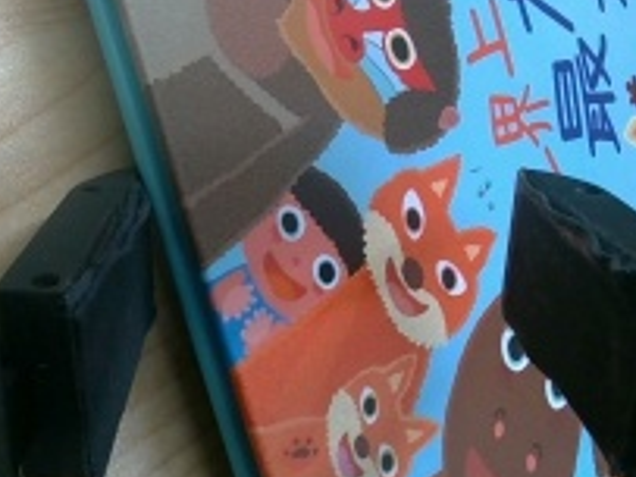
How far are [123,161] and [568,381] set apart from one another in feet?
0.23

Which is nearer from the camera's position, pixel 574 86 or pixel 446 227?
pixel 446 227

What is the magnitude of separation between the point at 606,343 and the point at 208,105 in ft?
0.17

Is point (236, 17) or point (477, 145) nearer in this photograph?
point (236, 17)

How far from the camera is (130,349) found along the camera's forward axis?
7.9 cm

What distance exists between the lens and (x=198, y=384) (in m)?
0.11

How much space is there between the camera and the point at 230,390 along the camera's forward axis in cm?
8.3

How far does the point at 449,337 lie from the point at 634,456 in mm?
37

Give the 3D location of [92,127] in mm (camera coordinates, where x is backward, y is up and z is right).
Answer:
(-103, 17, -35)

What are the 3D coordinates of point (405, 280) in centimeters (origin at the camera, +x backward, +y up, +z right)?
(-10.2, -0.6, 1.3)

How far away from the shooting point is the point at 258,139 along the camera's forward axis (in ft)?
0.28

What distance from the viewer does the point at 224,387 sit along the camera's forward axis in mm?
84

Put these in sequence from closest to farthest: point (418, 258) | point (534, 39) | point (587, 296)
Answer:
point (587, 296)
point (418, 258)
point (534, 39)

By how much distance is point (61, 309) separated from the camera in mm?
61

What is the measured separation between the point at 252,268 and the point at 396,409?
0.104 ft

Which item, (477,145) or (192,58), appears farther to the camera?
(477,145)

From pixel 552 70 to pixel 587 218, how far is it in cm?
7.8

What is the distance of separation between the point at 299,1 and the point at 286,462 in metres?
0.06

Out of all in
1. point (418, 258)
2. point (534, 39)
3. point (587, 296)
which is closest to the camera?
point (587, 296)

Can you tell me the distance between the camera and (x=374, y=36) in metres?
0.10

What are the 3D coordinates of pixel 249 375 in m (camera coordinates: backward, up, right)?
(-0.083, -0.016, -0.008)

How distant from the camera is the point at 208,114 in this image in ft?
0.27

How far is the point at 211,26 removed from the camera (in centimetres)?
8.3
